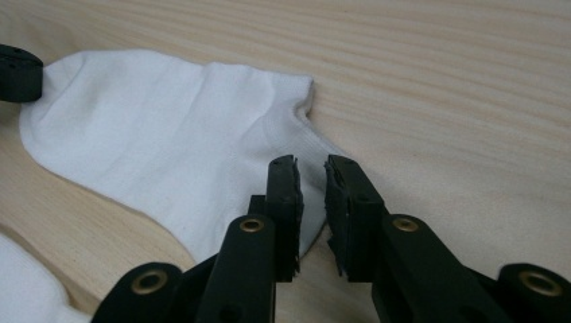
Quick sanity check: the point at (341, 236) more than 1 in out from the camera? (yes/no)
yes
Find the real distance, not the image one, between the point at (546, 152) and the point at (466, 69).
The distance is about 46 mm.
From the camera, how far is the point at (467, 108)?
I'd estimate 121 mm.
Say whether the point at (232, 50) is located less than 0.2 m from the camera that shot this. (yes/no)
yes
